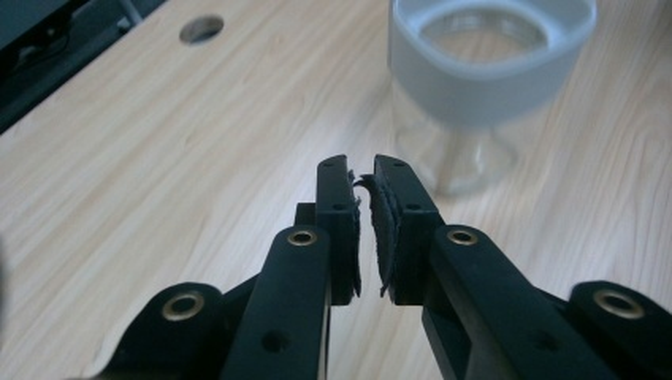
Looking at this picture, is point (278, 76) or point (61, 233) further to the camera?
point (278, 76)

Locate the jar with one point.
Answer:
[482,87]

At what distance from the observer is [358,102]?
27.1 centimetres

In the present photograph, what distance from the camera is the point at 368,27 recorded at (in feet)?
1.047

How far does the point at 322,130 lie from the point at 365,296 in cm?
12.8

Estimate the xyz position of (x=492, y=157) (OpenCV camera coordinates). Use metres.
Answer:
(0.103, -0.022, 0.227)

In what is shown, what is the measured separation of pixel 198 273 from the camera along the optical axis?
0.708 feet

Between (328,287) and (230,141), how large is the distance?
0.225 m

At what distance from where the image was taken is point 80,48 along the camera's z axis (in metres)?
1.627

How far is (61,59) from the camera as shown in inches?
62.96

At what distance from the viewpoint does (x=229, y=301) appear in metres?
0.067

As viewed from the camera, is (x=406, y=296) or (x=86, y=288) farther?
(x=86, y=288)

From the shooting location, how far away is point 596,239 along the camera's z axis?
0.622 feet

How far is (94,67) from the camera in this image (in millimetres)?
354

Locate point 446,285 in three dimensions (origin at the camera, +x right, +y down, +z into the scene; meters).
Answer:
(0.022, 0.019, 0.069)

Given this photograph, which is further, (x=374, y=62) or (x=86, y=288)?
(x=374, y=62)

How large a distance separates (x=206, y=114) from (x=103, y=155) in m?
0.091

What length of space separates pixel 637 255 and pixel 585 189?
4.4cm
